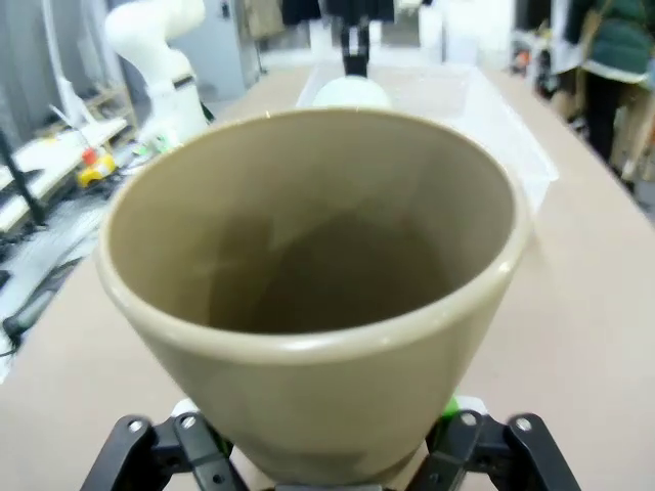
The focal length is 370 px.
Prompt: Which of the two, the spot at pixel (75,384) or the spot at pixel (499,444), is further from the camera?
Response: spot at pixel (75,384)

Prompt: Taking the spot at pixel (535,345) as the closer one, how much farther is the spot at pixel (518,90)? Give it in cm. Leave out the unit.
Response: 39.4

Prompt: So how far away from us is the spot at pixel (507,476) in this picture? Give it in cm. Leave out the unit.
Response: 8.4

